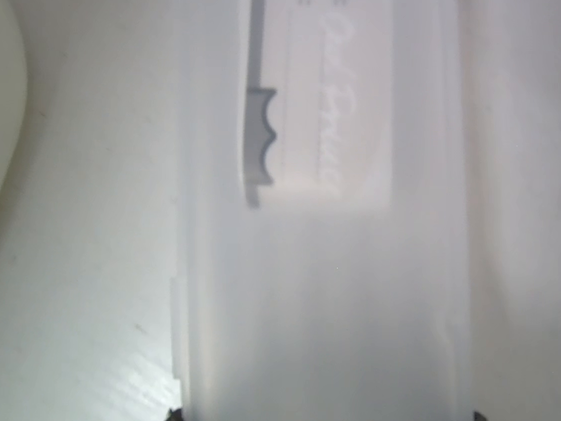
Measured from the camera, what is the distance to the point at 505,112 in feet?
0.301

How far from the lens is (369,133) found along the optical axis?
0.296ft

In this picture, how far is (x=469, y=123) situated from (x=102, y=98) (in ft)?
0.363

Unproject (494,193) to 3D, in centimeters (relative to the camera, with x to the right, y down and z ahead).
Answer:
(6.1, -0.4, 9.0)

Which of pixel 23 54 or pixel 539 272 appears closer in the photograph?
pixel 539 272

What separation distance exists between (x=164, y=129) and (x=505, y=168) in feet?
0.331

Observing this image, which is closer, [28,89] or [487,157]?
[487,157]

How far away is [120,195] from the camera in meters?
0.111

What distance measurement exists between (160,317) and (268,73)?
0.074 metres

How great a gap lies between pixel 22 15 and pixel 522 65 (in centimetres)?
15.2

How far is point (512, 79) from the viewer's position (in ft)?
0.302

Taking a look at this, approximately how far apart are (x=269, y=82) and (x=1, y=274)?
10.2 centimetres

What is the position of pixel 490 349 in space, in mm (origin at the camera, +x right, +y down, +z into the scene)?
(60, 37, 88)

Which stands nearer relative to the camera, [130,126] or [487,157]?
[487,157]

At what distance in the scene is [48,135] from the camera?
11.7 centimetres

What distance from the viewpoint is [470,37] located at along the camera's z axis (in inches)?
3.72

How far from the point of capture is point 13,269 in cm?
11.6

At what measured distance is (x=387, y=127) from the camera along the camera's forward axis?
9.0cm

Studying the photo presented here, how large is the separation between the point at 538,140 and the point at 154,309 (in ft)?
0.400

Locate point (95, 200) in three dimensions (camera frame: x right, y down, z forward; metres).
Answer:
(-0.056, -0.002, 0.112)

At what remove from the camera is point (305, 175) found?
91 millimetres
